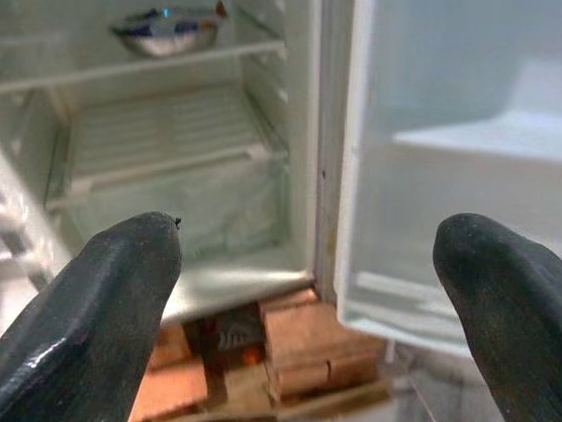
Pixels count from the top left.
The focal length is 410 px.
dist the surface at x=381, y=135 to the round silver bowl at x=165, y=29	32 cm
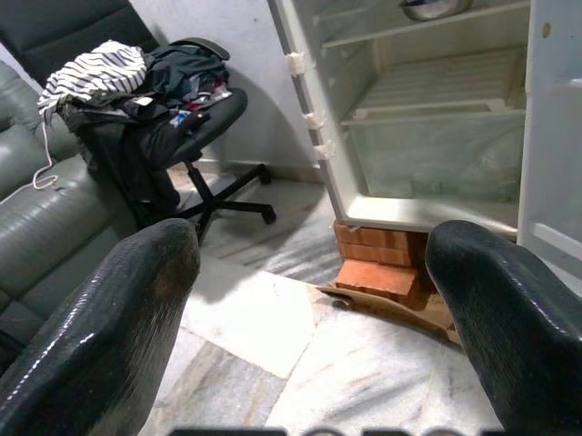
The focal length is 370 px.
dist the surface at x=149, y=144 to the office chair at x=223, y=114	27 cm
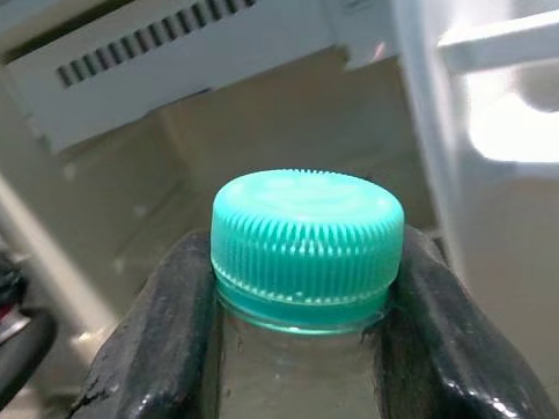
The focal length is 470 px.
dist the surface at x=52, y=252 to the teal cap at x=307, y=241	51 cm
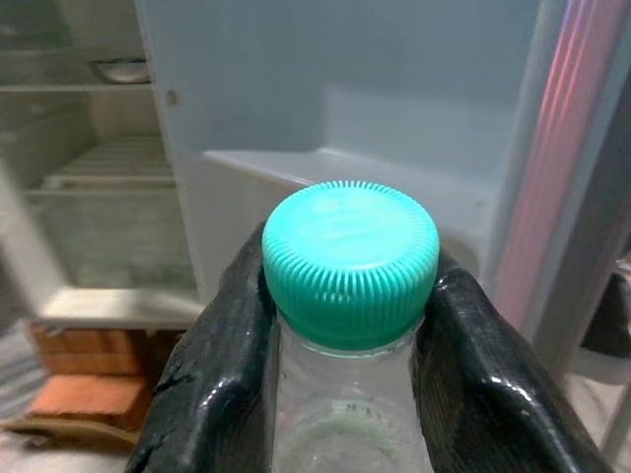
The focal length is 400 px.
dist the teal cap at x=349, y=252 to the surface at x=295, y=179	27 cm
